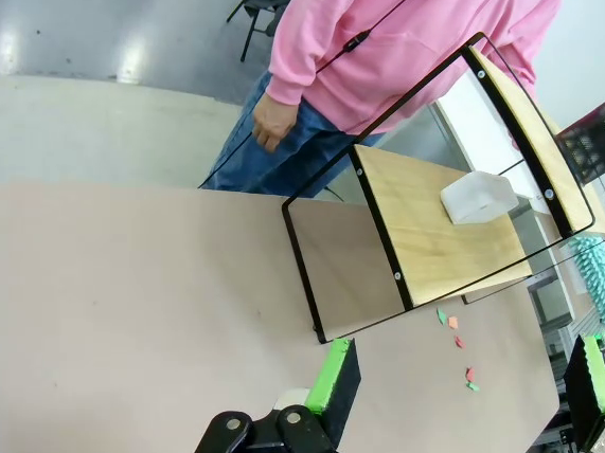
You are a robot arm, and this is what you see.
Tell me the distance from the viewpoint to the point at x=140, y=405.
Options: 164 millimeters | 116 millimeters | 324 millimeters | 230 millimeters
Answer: 324 millimeters
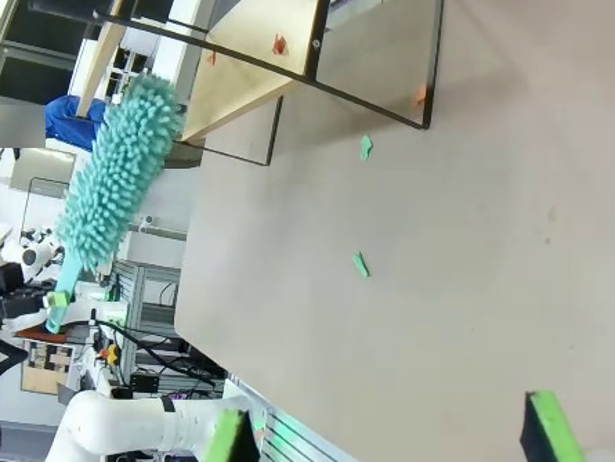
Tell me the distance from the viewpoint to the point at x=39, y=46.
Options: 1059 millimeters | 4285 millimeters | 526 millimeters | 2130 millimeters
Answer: 4285 millimeters
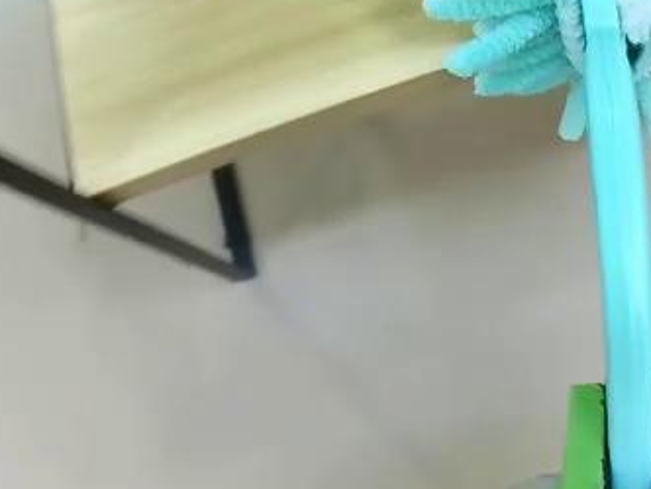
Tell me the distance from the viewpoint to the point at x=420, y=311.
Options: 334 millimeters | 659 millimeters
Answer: 334 millimeters
